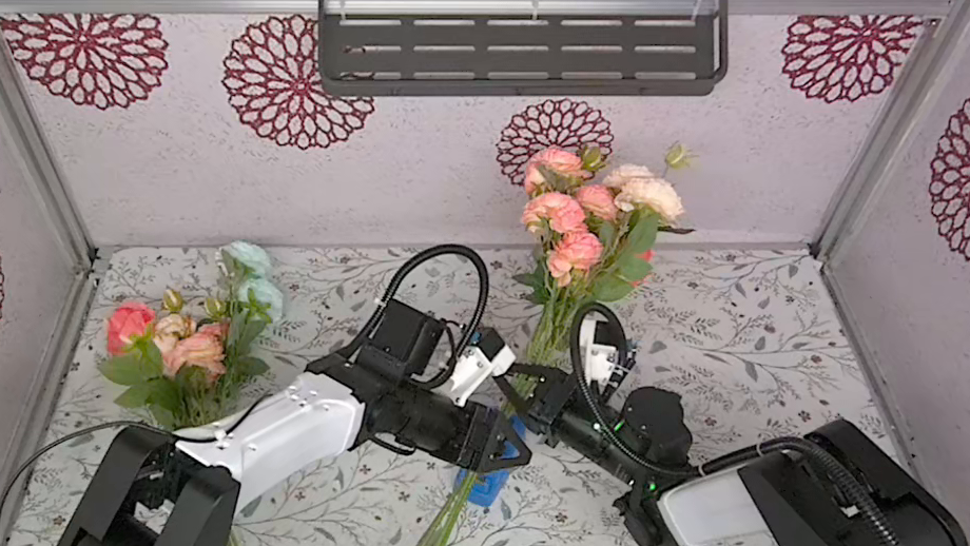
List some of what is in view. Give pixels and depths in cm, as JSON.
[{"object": "mixed pastel flower bouquet", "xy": [183, 363], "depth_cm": 100.9}]
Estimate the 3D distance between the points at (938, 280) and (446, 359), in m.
0.688
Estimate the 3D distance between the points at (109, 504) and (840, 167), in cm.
111.8
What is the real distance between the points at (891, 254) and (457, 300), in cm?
63.0
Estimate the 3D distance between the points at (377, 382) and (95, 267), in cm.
75.2
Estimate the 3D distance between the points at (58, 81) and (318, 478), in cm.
63.2
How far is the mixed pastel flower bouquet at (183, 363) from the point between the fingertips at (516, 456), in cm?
44.5
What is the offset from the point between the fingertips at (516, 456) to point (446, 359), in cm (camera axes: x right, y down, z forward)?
-7.8, -10.9, -4.9
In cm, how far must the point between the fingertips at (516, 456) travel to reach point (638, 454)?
15.6
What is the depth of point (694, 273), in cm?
121.2
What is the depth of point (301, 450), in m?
0.614
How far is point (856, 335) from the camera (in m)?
1.199
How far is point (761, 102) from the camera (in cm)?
108.7
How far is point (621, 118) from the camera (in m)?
1.108
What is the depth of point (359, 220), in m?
1.250
